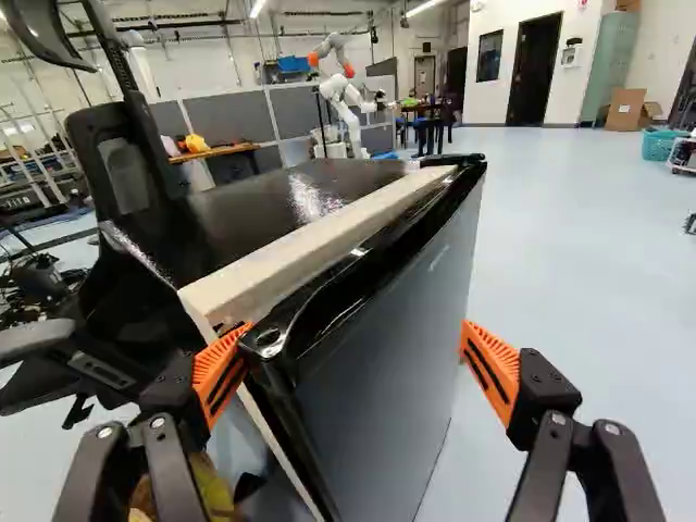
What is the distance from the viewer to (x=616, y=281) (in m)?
1.335

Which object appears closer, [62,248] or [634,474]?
[634,474]

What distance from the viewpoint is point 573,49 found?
4.811 metres

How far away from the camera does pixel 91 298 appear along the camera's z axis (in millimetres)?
487

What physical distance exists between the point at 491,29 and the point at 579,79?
244.6cm

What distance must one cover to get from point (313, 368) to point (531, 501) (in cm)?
12.2

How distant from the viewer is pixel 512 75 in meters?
5.857

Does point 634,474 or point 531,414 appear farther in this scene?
point 531,414

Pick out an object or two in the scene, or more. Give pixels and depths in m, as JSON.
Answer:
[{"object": "black box-shaped fridge", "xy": [272, 214], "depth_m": 0.308}]

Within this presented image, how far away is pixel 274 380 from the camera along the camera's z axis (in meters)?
0.148

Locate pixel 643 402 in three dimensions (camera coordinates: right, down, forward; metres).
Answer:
(0.941, 0.432, 0.821)

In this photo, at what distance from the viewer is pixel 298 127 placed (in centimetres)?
303.7

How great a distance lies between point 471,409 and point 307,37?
27.865 feet

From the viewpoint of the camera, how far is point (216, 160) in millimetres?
2743

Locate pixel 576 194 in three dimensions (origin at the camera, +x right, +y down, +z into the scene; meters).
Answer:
(2.049, -0.740, 2.402)

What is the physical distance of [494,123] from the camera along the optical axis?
6.594m

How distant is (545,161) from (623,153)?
106.5 cm

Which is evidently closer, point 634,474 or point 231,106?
point 634,474
